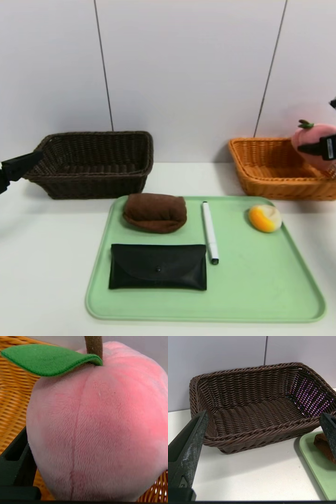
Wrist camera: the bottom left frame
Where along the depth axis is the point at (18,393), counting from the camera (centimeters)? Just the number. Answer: 23.3
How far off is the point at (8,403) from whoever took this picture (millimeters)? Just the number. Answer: 224
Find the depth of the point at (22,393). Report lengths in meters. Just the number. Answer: 0.233
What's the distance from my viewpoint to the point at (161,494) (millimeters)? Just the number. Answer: 144
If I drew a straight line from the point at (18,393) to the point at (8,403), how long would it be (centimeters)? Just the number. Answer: 2.3
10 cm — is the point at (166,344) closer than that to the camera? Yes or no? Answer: No.
